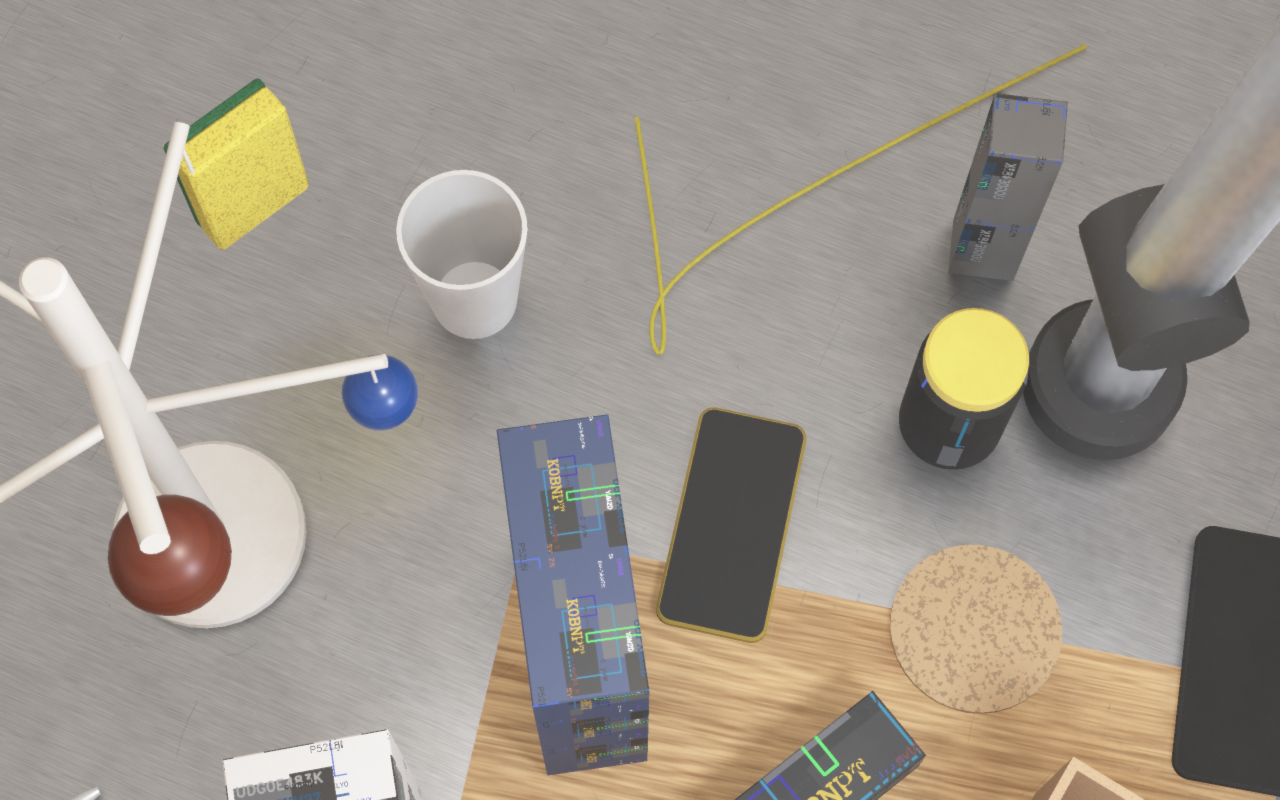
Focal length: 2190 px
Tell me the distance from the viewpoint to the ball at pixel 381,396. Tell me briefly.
Around 113 centimetres.
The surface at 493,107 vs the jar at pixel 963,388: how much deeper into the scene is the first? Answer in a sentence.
The surface at 493,107 is 19 centimetres farther back.
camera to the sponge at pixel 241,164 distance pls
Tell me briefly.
118 centimetres, roughly.
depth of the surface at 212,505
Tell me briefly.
Roughly 130 centimetres.
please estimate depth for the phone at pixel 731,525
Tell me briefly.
Depth: 135 centimetres.
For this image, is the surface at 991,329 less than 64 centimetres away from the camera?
No.
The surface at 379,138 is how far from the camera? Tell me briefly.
Approximately 145 centimetres.
